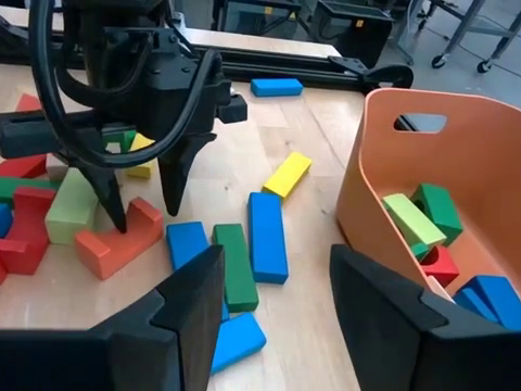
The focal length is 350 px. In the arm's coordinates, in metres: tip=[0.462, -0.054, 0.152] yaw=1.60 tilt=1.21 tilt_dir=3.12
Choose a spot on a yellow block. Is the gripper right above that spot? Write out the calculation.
Yellow block: at (287, 173)
Going straight down, the gripper lands: below the picture
Gap right in the picture ≈ 0.051 m
Gap up in the picture ≈ 0.218 m
Picture right, in the arm's axes = (cos(yaw), sin(yaw)) = (cos(1.60), sin(1.60)) = (-0.029, 1.000)
Picture up, in the arm's axes = (-sin(yaw), cos(yaw)) = (-1.000, -0.029)
Move = gap right × picture right + gap up × picture up = 0.051 × (-0.029, 1.000) + 0.218 × (-1.000, -0.029) = (-0.219, 0.045) m
Goal = tip + move = (0.462, -0.054) + (-0.219, 0.045) = (0.243, -0.009) m
Distance to move = √((-0.219)² + 0.045²) = 0.224 m
Lined up (within 0.02 m)? 0.224 ≥ 0.02, so no
